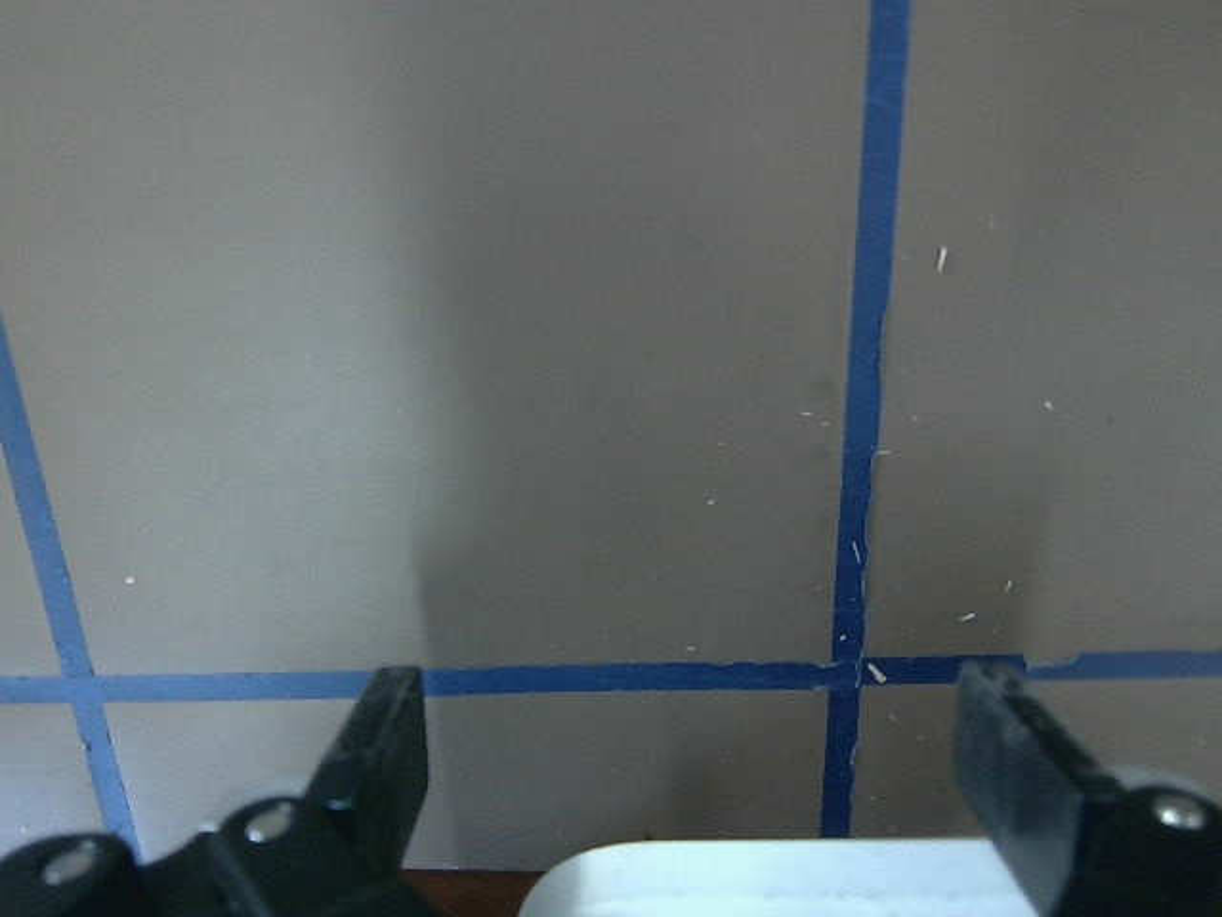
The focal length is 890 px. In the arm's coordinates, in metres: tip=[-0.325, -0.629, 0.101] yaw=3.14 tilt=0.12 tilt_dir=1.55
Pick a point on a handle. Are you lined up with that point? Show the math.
Handle: at (764, 885)
Where the gripper would land: (674, 480)
Offset right in the picture ≈ 0.009 m
Offset up in the picture ≈ -0.010 m
Picture right, in the arm's axes = (cos(yaw), sin(yaw)) = (cos(3.14), sin(3.14)) = (-1.000, 0.002)
Picture up, in the arm's axes = (-sin(yaw), cos(yaw)) = (-0.002, -1.000)
Move = offset right × picture right + offset up × picture up = 0.009 × (-1.000, 0.002) + (-0.010) × (-0.002, -1.000) = (-0.009, 0.010) m
New position = tip + move = (-0.325, -0.629) + (-0.009, 0.010) = (-0.334, -0.619) m
Length of the move = √((-0.009)² + 0.010²) = 0.013 m
Lined up (within 0.02 m)? 0.013 < 0.02, so yes
